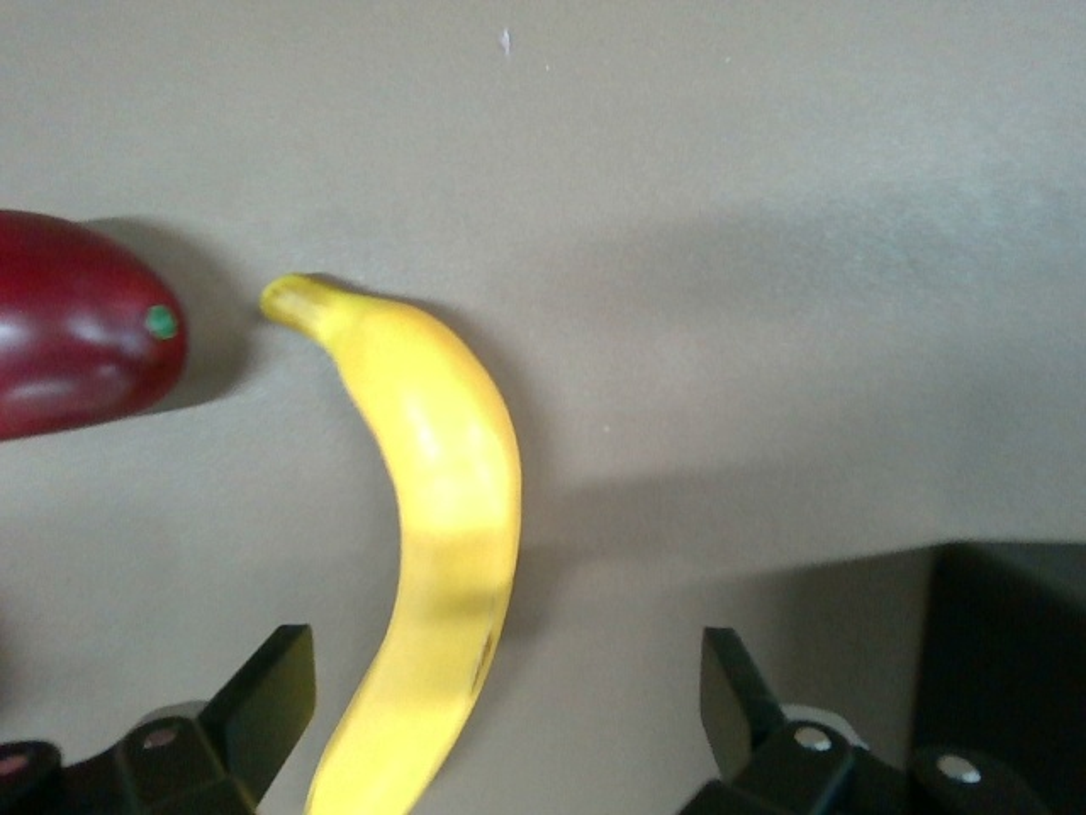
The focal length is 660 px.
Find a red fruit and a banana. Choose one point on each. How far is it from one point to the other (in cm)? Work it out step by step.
Red fruit: pixel (92, 326), depth ≈ 17.1 cm
Banana: pixel (431, 406), depth ≈ 18.5 cm
Offset across the image ≈ 9.0 cm
Depth offset = 18.5 - 17.1 = 1.4 cm
Straight-line distance = sqrt(offset across the image^2 + depth offset^2) = sqrt(9.0^2 + 1.4^2) = 9.1 cm
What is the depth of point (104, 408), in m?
0.183
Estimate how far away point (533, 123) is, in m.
0.203
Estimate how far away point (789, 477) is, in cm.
22.1
